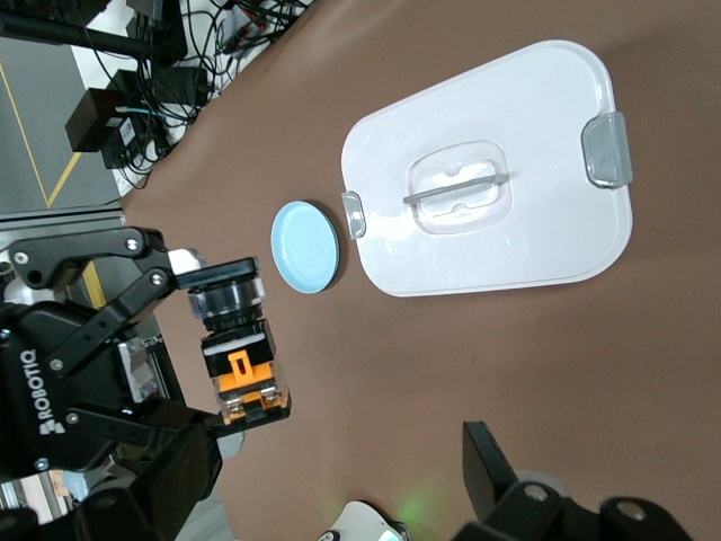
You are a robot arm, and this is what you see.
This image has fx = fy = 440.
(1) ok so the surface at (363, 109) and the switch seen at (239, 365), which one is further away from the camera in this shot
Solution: the surface at (363, 109)
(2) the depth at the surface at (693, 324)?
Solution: Close to 51.0 cm.
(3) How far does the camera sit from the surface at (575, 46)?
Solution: About 40.0 cm from the camera.
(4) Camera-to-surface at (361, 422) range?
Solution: It's about 88.9 cm away.
